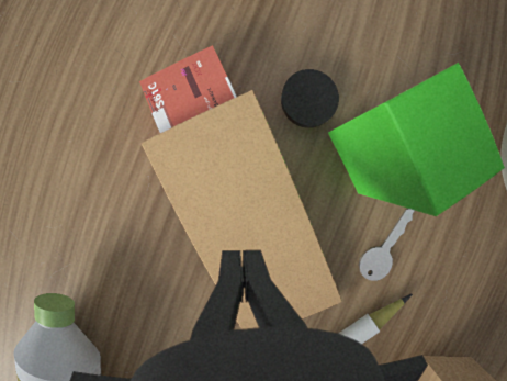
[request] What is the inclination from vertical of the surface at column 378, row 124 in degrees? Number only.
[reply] 0
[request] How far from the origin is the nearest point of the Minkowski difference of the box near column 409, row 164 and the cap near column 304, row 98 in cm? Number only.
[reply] 0.7
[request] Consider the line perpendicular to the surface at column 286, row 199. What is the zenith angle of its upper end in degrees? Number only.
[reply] 12
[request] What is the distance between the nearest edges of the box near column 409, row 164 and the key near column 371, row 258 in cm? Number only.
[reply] 2.7
